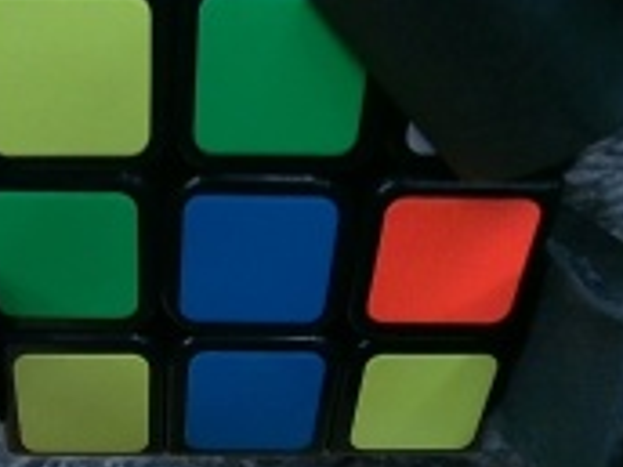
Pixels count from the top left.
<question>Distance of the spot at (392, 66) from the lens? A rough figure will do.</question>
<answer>71 mm</answer>
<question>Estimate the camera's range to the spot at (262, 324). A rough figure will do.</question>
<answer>82 mm</answer>
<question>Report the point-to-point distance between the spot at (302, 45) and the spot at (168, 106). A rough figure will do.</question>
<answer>13 mm</answer>
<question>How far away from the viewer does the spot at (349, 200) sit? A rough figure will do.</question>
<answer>77 mm</answer>
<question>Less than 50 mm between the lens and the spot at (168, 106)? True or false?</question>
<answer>false</answer>
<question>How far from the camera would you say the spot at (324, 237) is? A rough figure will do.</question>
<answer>78 mm</answer>
